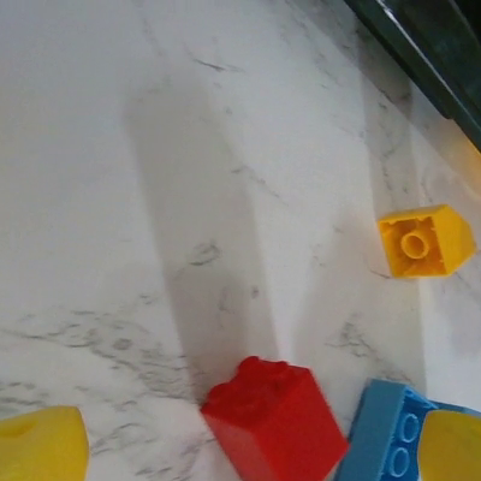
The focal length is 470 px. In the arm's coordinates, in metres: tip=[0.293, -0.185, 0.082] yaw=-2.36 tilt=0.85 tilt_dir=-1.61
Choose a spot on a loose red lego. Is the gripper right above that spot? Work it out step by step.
Loose red lego: at (274, 426)
Where the gripper would land: (109, 381)
Error right in the picture ≈ 0.042 m
Error up in the picture ≈ -0.014 m
Picture right, in the arm's axes = (cos(yaw), sin(yaw)) = (cos(-2.36), sin(-2.36)) = (-0.710, -0.704)
Picture up, in the arm's axes = (-sin(yaw), cos(yaw)) = (0.704, -0.710)
Move = error right * picture right + error up * picture up = 0.042 * (-0.710, -0.704) + (-0.014) * (0.704, -0.710) = (-0.040, -0.020) m
Target = tip + move = (0.293, -0.185) + (-0.040, -0.020) = (0.253, -0.205) m
Distance to move = sqrt((-0.040)^2 + (-0.020)^2) = 0.045 m
Lined up (within 0.02 m)? 0.045 >= 0.02, so no
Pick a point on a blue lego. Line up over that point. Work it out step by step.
Blue lego: at (385, 459)
Where the gripper would land: (109, 381)
Error right in the picture ≈ 0.113 m
Error up in the picture ≈ -0.041 m
Picture right, in the arm's axes = (cos(yaw), sin(yaw)) = (cos(-2.36), sin(-2.36)) = (-0.710, -0.704)
Picture up, in the arm's axes = (-sin(yaw), cos(yaw)) = (0.704, -0.710)
Move = error right * picture right + error up * picture up = 0.113 * (-0.710, -0.704) + (-0.041) * (0.704, -0.710) = (-0.109, -0.050) m
Target = tip + move = (0.293, -0.185) + (-0.109, -0.050) = (0.184, -0.235) m
Distance to move = sqrt((-0.109)^2 + (-0.050)^2) = 0.120 m
Lined up already (within 0.02 m)? 0.120 >= 0.02, so no
